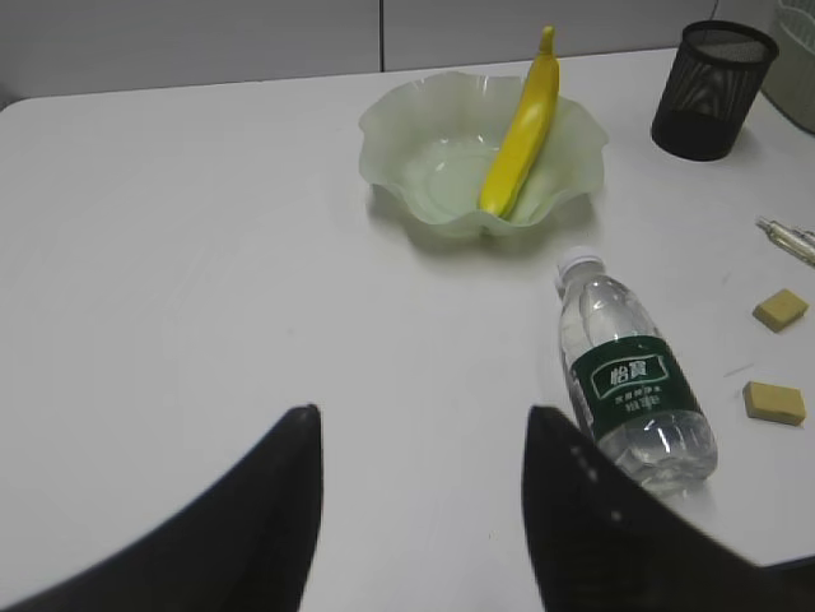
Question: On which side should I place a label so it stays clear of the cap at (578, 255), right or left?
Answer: left

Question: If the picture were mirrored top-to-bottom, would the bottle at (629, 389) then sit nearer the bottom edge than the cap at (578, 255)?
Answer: no

